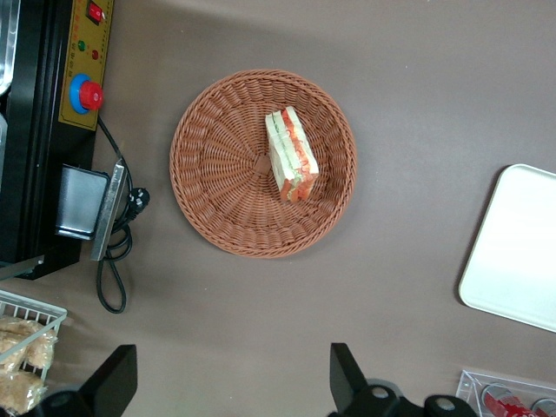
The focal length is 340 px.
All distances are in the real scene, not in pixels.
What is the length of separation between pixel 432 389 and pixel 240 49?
2.277 feet

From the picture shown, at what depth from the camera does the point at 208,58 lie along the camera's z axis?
56.1 cm

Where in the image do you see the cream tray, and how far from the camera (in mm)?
(517, 252), 594 mm

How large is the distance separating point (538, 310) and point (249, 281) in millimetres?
522

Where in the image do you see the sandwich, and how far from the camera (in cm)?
(291, 155), 47.1 cm

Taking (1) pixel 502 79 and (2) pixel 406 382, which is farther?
(2) pixel 406 382

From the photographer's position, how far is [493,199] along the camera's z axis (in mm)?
585

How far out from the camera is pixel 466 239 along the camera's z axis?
593 mm

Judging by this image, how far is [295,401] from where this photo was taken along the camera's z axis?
0.620 meters

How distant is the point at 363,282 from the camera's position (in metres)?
0.600

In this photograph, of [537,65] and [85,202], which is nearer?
[85,202]

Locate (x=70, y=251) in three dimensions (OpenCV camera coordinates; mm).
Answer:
(-350, 64, 559)

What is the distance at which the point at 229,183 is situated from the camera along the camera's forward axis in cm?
56.9

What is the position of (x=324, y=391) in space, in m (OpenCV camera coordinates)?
(0.081, 0.329, 0.619)

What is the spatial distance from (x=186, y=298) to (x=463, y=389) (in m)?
0.535

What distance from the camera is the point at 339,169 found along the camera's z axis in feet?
1.798

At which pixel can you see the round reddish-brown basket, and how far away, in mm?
[217,165], 567 mm

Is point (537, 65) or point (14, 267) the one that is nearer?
point (14, 267)

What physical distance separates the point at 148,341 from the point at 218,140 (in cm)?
38.4

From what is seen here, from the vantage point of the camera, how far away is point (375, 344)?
0.610 m
